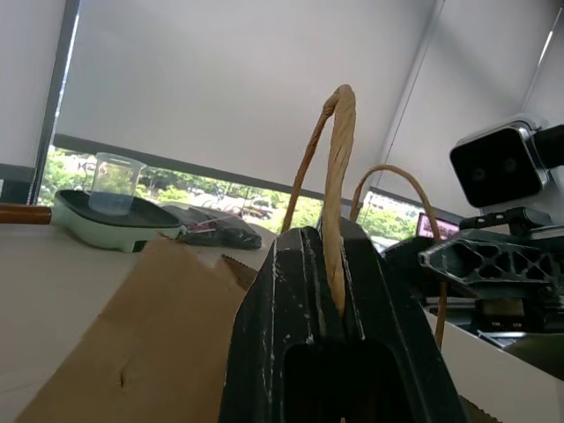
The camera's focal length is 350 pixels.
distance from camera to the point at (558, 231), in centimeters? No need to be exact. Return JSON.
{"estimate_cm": 14}

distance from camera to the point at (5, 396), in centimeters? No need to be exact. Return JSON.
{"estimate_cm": 23}

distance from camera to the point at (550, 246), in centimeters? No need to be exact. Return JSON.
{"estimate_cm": 14}

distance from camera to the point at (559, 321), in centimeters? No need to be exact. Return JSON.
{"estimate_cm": 14}

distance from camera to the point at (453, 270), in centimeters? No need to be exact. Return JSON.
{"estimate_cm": 11}

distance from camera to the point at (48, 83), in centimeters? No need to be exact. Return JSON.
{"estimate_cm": 68}

